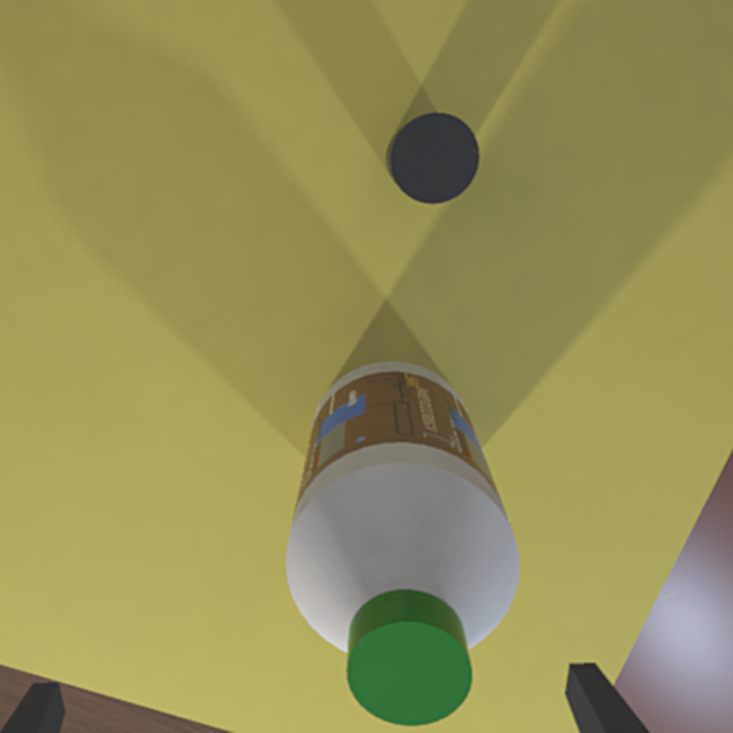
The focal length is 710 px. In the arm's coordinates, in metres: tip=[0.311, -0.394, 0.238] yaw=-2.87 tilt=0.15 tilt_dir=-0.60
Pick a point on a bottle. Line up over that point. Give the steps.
Bottle: pixel (401, 540)
Going straight down, the gripper lands at: (349, 347)
Gap right in the picture ~ 0.017 m
Gap up in the picture ~ -0.020 m
Picture right, in the arm's axes = (cos(yaw), sin(yaw)) = (cos(-2.87), sin(-2.87)) = (-0.963, -0.268)
Picture up, in the arm's axes = (-sin(yaw), cos(yaw)) = (0.268, -0.963)
Move = gap right * picture right + gap up * picture up = 0.017 * (-0.963, -0.268) + (-0.020) * (0.268, -0.963) = (-0.022, 0.015) m
New position = tip + move = (0.311, -0.394) + (-0.022, 0.015) = (0.289, -0.379) m
Length of the move = sqrt((-0.022)**2 + 0.015**2) = 0.027 m
Already lined up (within 0.02 m)? 0.027 >= 0.02, so no
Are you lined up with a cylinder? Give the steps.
Cylinder: pixel (433, 158)
Going straight down, the gripper lands at: (349, 347)
Gap right in the picture ~ 0.029 m
Gap up in the picture ~ 0.077 m
Picture right, in the arm's axes = (cos(yaw), sin(yaw)) = (cos(-2.87), sin(-2.87)) = (-0.963, -0.268)
Picture up, in the arm's axes = (-sin(yaw), cos(yaw)) = (0.268, -0.963)
Move = gap right * picture right + gap up * picture up = 0.029 * (-0.963, -0.268) + 0.077 * (0.268, -0.963) = (-0.007, -0.082) m
New position = tip + move = (0.311, -0.394) + (-0.007, -0.082) = (0.304, -0.476) m
Length of the move = sqrt((-0.007)**2 + (-0.082)**2) = 0.082 m
Lined up (within 0.02 m)? 0.082 >= 0.02, so no
